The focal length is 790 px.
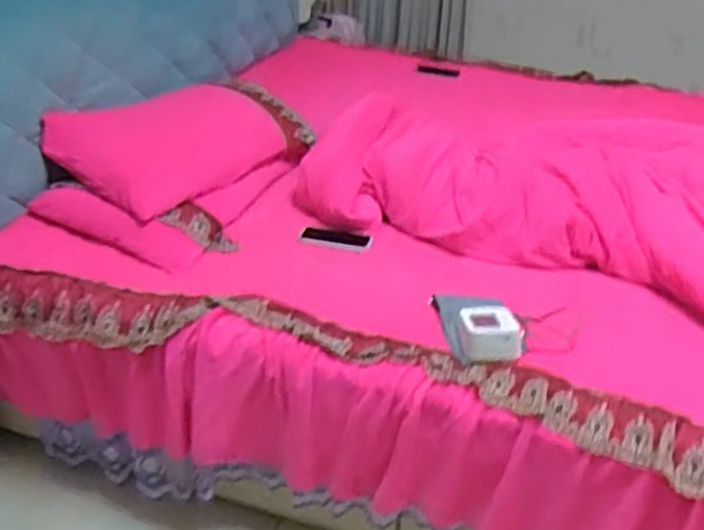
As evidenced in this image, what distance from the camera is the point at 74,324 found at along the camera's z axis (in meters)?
1.70

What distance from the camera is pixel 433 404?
4.856 feet

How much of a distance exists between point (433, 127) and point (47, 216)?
99.8 centimetres

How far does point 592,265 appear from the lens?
1.79 metres

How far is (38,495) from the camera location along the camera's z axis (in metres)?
1.92

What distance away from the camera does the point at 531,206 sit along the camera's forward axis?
1858mm

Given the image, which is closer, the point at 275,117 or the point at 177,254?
the point at 177,254

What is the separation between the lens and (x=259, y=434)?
1664mm

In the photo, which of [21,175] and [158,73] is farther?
[158,73]

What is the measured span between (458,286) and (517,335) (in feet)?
0.76

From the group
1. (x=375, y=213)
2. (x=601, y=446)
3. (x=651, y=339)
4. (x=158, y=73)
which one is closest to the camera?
(x=601, y=446)

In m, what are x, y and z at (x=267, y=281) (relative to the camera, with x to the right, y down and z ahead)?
(-0.191, 0.038, 1.789)

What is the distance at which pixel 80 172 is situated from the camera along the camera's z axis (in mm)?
1839

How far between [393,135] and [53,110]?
2.737 ft

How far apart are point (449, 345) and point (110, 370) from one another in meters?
0.75

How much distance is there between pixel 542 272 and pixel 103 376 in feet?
3.29

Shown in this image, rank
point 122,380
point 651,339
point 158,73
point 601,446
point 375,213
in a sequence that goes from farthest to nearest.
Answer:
point 158,73 → point 375,213 → point 122,380 → point 651,339 → point 601,446

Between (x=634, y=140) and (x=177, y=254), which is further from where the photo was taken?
(x=634, y=140)

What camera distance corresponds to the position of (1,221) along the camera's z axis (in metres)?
1.79

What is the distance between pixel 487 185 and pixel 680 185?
0.45 meters

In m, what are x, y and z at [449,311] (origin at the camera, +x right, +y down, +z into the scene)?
(0.202, 0.097, 1.631)

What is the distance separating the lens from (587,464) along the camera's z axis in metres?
1.39

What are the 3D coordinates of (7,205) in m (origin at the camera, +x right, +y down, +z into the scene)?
(-0.772, -0.133, 1.767)
